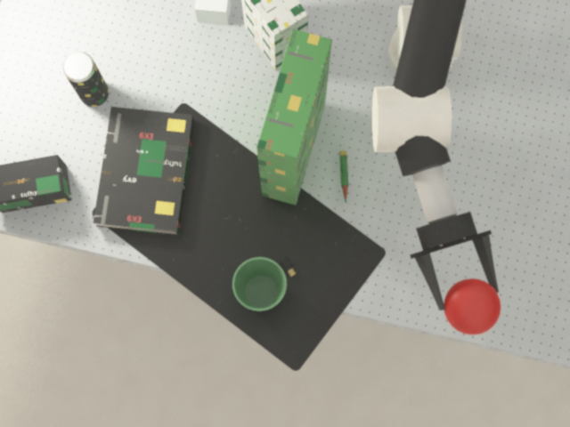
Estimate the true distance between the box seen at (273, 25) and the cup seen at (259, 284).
43 cm.
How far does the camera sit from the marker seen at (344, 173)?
166 cm.
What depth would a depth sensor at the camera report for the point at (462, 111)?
170 cm.
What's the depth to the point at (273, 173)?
149 cm.
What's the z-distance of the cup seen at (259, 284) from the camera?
163 cm.
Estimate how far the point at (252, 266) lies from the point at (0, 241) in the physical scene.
99 cm.
